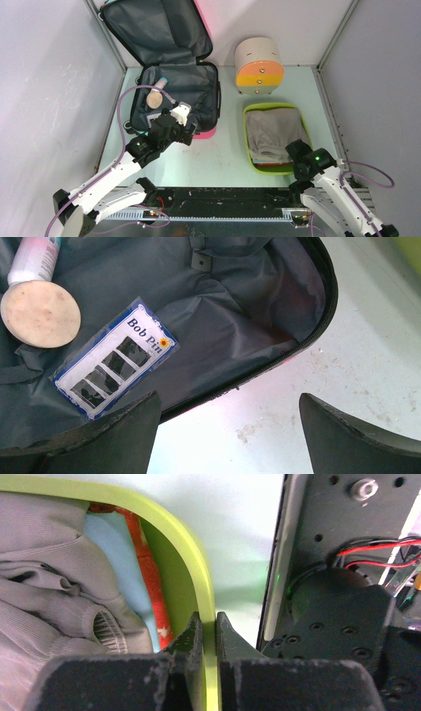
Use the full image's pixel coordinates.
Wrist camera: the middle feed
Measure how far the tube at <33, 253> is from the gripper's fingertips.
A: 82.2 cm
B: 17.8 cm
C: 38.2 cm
C
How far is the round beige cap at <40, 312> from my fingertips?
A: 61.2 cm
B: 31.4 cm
B
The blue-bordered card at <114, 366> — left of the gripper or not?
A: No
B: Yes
B
